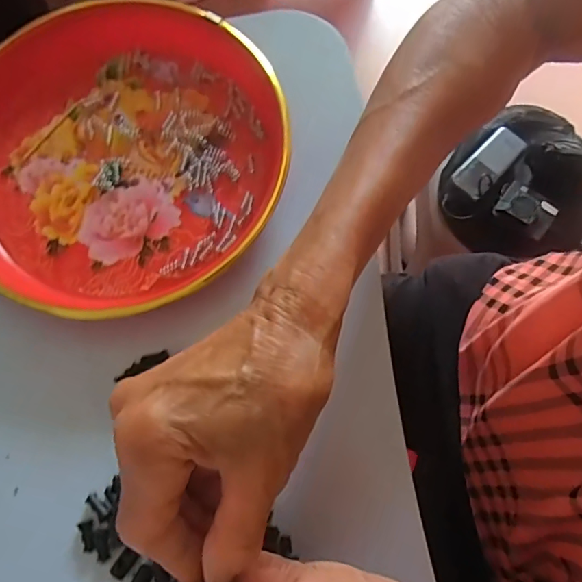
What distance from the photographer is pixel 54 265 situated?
1.016 feet

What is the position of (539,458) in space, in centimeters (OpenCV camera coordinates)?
(16.3, 11.0, 31.3)

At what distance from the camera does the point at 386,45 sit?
5.246 feet

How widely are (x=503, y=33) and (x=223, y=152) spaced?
0.17 m

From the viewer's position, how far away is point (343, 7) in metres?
1.50

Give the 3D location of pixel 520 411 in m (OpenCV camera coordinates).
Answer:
(0.152, 0.080, 0.315)

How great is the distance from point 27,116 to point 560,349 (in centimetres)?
38.1

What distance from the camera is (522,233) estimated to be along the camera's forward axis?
2.264ft

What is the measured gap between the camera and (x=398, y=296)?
0.46 meters

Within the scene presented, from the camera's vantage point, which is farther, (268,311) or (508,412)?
(508,412)

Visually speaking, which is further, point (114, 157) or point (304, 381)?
point (114, 157)

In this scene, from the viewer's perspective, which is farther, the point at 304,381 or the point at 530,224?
the point at 530,224

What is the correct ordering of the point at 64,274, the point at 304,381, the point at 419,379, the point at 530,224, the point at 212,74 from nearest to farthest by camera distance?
1. the point at 304,381
2. the point at 64,274
3. the point at 212,74
4. the point at 419,379
5. the point at 530,224

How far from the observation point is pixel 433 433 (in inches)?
16.95

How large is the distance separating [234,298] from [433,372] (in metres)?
0.22

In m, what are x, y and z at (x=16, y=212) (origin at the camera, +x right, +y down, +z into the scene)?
(-0.182, -0.052, 0.322)

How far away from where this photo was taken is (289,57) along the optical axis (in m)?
0.37

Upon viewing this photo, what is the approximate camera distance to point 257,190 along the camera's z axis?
31.6 cm

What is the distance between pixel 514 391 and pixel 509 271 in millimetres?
163

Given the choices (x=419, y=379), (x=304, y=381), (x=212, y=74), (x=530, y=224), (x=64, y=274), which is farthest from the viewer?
(x=530, y=224)

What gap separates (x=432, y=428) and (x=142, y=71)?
374 millimetres

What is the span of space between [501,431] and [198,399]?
26.0cm

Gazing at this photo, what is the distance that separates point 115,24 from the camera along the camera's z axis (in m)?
0.34
